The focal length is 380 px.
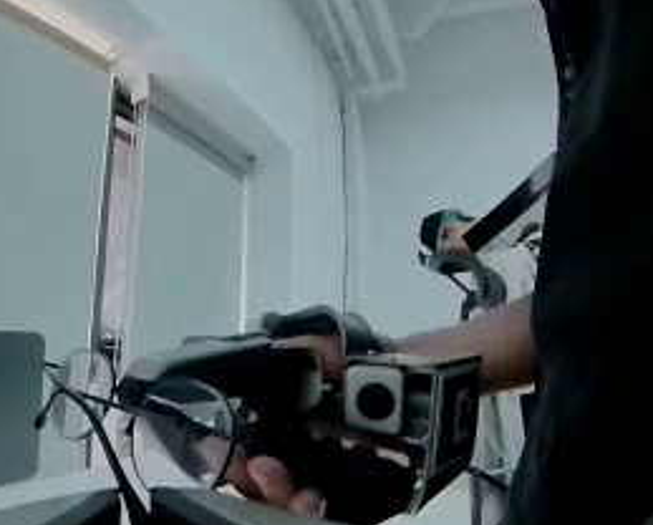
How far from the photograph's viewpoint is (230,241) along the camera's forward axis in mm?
1461

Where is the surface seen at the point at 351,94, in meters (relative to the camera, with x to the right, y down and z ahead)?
(0.198, -1.012, 2.414)

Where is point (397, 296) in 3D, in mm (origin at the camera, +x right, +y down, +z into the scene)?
(417, 195, 2408)

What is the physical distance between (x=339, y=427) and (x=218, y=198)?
1276 millimetres

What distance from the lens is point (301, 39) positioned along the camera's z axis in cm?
171.0

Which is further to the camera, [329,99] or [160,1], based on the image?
[329,99]

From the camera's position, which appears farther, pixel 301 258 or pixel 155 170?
pixel 301 258

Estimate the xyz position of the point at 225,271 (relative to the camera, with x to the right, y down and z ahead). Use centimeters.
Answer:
(-37.1, 2.9, 142.5)

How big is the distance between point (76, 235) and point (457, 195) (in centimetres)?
216.1

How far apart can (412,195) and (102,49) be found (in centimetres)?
195.5

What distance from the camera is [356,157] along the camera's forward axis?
2.402 metres

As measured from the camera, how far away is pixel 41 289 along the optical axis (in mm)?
580

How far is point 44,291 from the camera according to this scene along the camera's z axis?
1.923ft

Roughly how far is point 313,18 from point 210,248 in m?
1.253

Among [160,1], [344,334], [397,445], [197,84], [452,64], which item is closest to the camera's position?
[397,445]

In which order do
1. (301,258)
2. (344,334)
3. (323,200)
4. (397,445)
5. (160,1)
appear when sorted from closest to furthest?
(397,445) → (344,334) → (160,1) → (301,258) → (323,200)

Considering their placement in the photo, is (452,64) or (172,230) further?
(452,64)

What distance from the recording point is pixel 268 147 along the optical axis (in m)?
1.473

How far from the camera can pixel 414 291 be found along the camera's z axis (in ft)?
7.865

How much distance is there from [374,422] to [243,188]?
4.763 ft

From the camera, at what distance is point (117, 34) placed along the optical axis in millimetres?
747

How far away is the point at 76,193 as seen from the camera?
67.4cm

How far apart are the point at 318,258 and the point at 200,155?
0.784m
